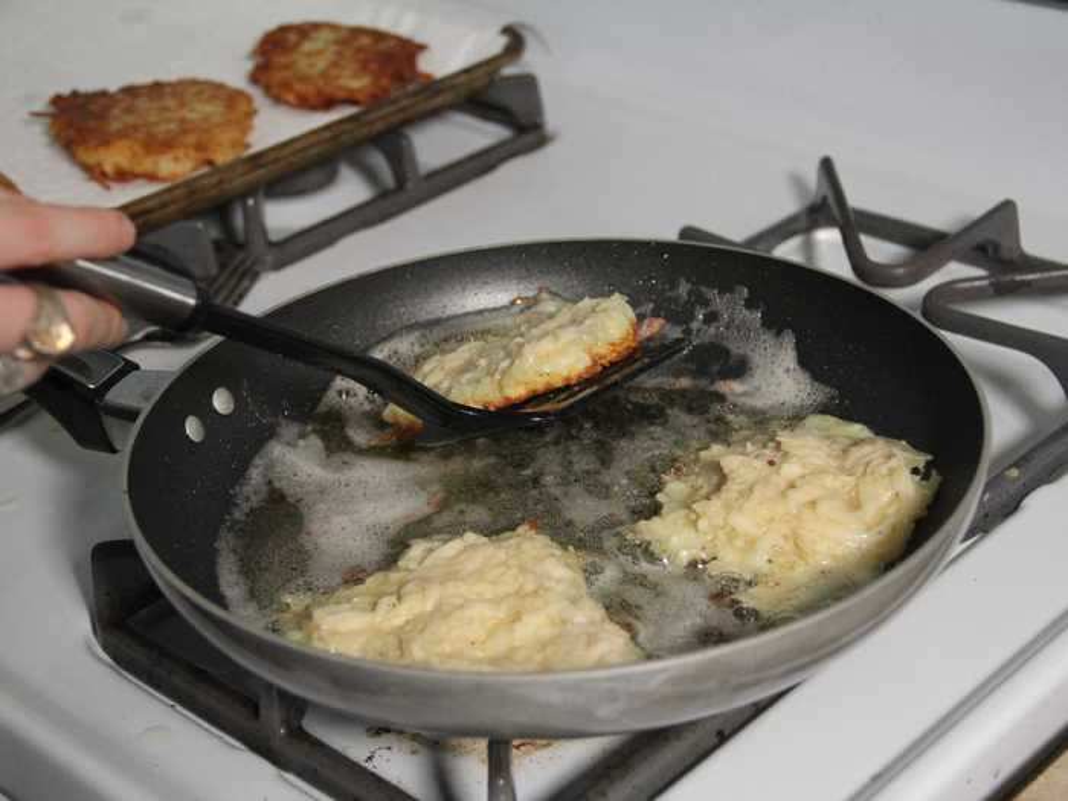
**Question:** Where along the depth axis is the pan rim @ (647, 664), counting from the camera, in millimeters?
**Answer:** 582 mm.

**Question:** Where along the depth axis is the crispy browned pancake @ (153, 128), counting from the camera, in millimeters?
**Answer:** 1024 mm.

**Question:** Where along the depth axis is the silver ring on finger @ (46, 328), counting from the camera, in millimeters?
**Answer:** 616 mm.

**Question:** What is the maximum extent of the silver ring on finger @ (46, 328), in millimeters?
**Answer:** 21 mm.

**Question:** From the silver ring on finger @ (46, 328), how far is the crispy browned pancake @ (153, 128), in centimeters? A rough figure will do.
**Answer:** 43 cm.

